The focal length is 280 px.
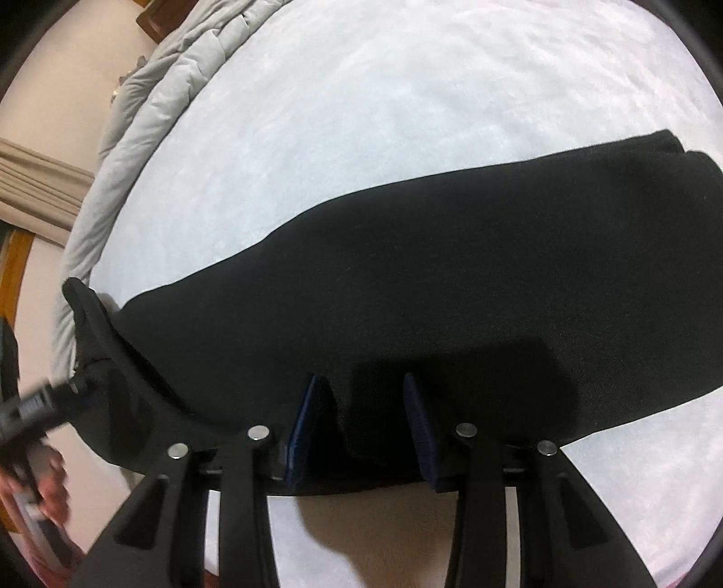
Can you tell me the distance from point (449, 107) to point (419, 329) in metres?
0.148

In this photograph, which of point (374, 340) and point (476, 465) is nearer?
point (476, 465)

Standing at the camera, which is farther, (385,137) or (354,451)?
(385,137)

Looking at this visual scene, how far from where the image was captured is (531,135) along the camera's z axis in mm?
115

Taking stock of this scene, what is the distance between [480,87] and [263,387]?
0.805 feet

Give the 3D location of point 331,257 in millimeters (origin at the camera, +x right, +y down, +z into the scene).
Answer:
(-16, -26, 144)

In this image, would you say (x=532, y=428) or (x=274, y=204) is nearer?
(x=532, y=428)

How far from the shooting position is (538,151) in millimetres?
112

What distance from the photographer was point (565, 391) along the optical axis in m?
0.089

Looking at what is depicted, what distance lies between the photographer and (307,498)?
0.129 metres

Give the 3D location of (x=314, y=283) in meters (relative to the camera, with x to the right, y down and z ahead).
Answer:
(-0.026, -0.012, 0.146)

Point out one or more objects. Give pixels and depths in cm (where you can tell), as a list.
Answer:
- pants (452, 281): 11.7 cm
- duvet (149, 109)

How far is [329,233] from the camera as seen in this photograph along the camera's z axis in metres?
0.149

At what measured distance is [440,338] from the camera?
0.115 metres

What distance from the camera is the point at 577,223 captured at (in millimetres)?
97

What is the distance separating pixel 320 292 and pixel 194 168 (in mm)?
309

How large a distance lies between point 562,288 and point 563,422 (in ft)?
0.190

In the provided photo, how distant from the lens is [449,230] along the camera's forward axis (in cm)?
12.2
